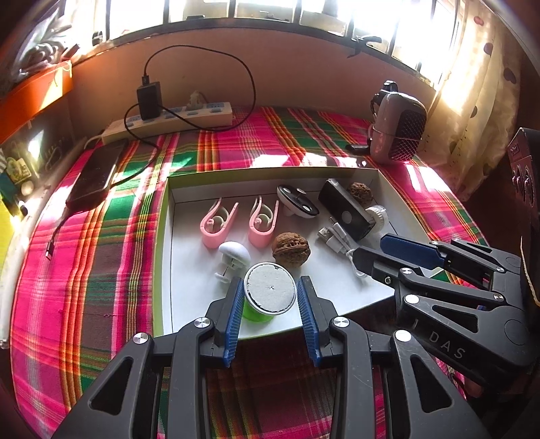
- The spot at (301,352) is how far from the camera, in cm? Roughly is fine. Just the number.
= 13
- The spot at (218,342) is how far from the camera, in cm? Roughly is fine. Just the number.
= 7
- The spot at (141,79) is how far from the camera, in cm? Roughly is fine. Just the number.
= 29
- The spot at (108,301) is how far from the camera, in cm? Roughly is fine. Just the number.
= 13
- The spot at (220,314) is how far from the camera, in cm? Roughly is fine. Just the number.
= 8
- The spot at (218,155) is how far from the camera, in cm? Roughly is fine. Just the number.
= 26
